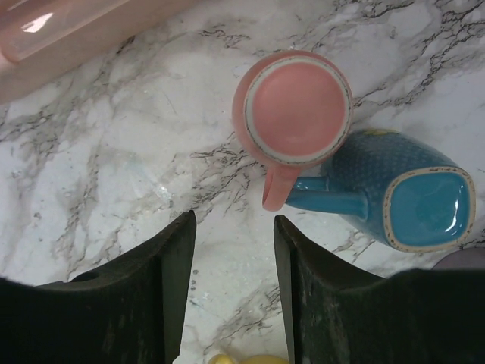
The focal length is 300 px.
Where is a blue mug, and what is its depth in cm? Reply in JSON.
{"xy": [391, 185], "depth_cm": 16.2}
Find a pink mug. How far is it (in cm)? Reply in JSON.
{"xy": [292, 104], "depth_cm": 15.7}
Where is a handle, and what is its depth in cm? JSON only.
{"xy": [280, 181], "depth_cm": 18.2}
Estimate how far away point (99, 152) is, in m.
0.275
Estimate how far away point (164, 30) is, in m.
0.248
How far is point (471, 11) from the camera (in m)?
0.232
